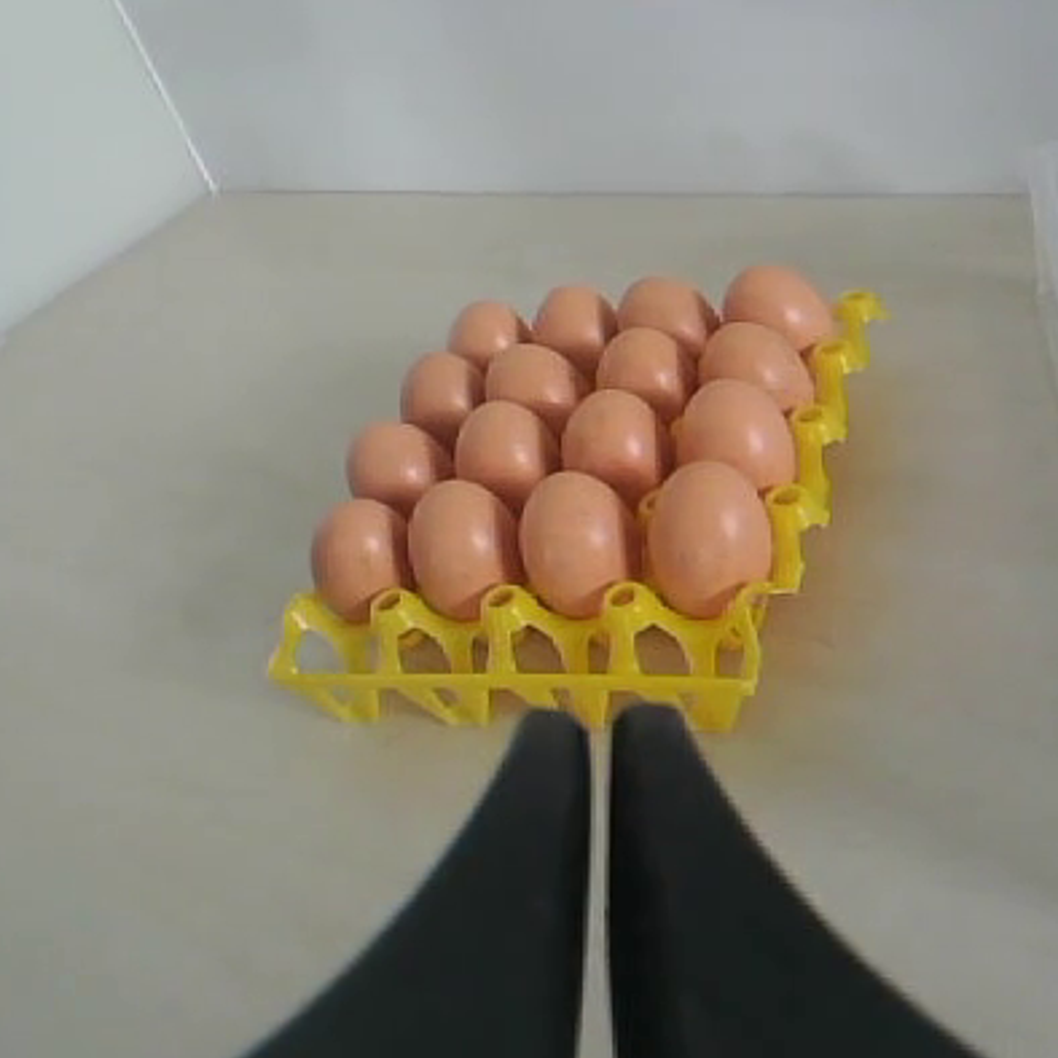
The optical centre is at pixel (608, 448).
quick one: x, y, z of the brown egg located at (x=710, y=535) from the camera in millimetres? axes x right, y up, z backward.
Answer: (35, -31, -450)
